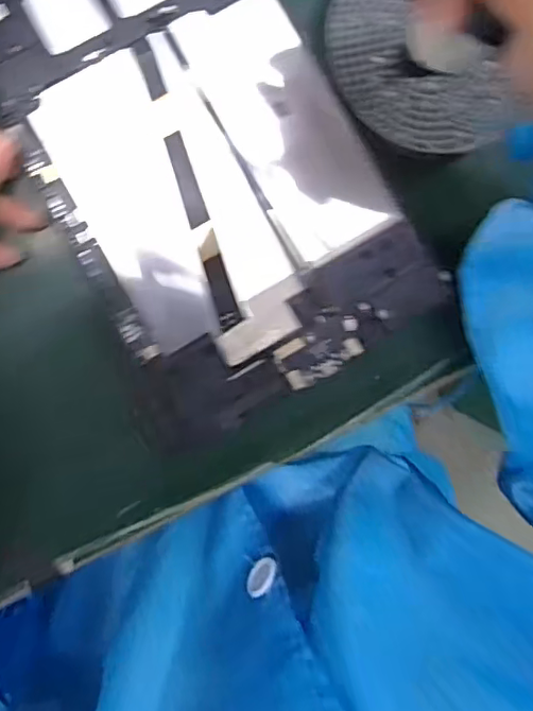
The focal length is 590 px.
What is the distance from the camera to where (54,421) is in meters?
0.334

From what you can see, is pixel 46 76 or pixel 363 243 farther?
pixel 363 243

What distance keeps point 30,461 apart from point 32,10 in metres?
0.236

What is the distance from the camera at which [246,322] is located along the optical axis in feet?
0.964

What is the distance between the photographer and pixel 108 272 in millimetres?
267

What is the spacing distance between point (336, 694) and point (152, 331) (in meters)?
0.149

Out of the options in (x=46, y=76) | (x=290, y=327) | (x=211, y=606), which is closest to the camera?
(x=46, y=76)

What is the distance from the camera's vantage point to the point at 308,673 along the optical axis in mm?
280

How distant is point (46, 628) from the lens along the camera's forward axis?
471mm

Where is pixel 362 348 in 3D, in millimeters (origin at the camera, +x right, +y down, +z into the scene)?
(43, -8, 307)

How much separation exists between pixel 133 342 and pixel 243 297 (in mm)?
57

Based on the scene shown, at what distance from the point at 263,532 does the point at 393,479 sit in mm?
80

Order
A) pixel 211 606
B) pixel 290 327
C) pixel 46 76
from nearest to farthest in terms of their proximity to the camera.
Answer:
pixel 46 76 → pixel 290 327 → pixel 211 606

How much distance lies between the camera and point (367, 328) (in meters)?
0.307

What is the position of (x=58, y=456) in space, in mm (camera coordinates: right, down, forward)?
(-115, 52, 334)

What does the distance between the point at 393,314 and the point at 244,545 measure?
0.537ft

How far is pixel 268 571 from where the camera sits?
357 mm

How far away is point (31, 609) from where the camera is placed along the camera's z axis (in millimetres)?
472

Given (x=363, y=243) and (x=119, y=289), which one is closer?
(x=119, y=289)

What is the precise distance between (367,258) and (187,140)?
0.343 ft

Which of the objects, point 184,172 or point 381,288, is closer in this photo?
point 184,172

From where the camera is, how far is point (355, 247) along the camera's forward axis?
0.982ft

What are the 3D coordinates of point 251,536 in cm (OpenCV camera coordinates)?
(-1.4, 9.6, 38.7)
